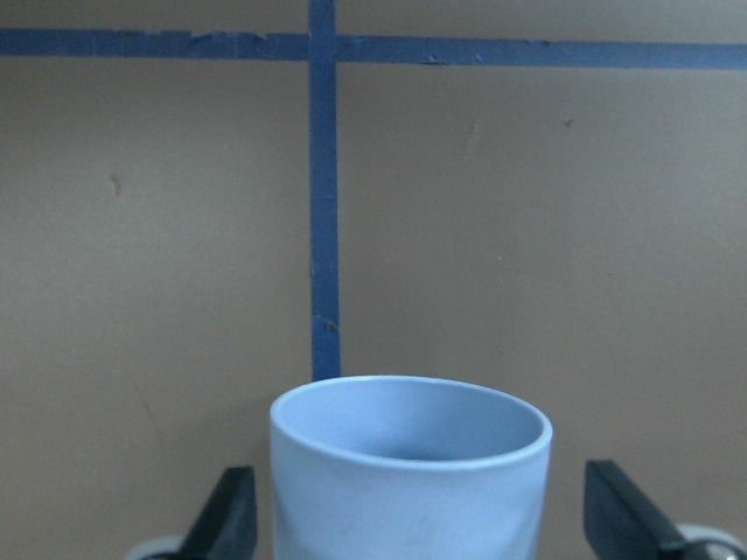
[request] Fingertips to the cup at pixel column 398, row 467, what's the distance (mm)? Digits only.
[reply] 37
